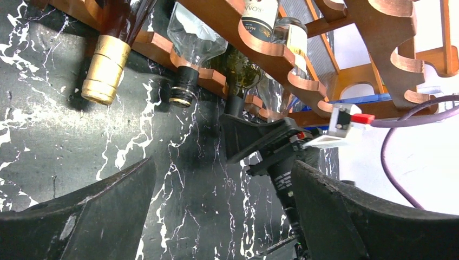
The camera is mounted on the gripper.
Tell me the distance from the camera to the wine rack at pixel x=399, y=67. (in centimeters)
=> approximately 23.8cm
if the hand moves 8cm straight ahead, does it still fall short of the bottle at pixel x=125, y=13
=> yes
Gripper aimed at the bottle at pixel x=125, y=13, within 4.7cm?
=> no
Which direction, left or right, aligns the end effector with the wine rack at pixel x=399, y=67?
=> right
